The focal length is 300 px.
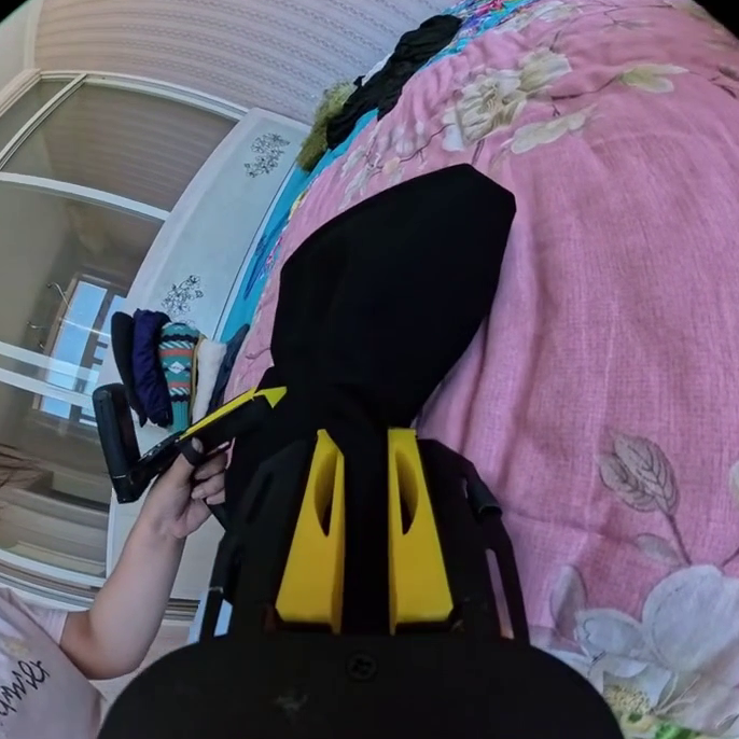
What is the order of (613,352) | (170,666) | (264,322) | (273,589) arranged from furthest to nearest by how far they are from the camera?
(264,322) > (613,352) > (273,589) > (170,666)

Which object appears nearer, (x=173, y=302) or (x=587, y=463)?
(x=587, y=463)

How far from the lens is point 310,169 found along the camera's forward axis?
132.7 cm

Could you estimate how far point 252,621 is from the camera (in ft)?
0.147

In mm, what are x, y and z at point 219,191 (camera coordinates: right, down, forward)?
(-883, -1120, 1557)

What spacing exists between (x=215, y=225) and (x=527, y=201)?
71.72 inches

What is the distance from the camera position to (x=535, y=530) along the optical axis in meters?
0.104

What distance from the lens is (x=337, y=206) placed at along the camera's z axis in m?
0.579

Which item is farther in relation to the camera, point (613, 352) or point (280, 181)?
point (280, 181)

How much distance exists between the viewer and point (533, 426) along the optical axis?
0.126 m

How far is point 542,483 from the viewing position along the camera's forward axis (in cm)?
11.1

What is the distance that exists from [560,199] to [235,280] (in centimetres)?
168.7

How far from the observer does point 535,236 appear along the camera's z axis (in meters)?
0.164

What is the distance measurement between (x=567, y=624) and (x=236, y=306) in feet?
5.489

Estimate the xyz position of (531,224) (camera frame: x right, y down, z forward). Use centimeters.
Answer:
(10.2, -9.7, 16.9)

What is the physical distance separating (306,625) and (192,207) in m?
2.022

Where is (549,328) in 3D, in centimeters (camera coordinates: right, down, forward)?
(9.1, -2.4, 13.8)

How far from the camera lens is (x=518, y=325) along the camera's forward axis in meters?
0.156

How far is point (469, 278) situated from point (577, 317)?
0.206 ft

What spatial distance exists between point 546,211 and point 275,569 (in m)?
0.225

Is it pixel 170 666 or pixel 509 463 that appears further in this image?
pixel 509 463

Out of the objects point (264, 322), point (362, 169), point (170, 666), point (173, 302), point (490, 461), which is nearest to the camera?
point (170, 666)

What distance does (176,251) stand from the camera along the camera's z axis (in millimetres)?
1404
